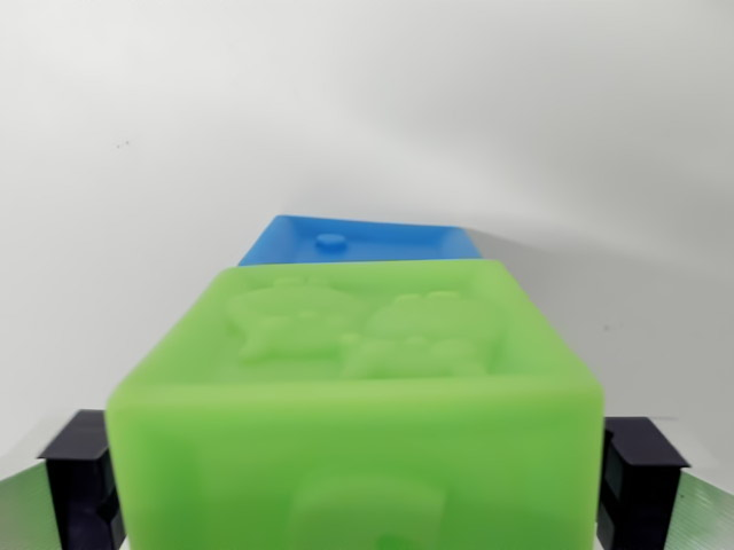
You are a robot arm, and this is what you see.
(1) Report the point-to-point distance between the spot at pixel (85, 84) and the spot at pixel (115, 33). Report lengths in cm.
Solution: 1.5 centimeters.
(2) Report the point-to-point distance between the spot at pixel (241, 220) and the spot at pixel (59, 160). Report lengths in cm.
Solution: 5.0 centimeters.
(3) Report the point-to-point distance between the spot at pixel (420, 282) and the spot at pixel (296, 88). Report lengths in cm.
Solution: 7.7 centimeters.
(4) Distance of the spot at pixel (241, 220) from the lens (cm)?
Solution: 16.2 centimeters.
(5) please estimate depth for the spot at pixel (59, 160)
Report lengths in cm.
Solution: 15.7 centimeters.
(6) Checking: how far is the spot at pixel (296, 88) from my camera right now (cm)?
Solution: 15.2 centimeters.
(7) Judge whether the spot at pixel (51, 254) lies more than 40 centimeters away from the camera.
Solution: Nope.
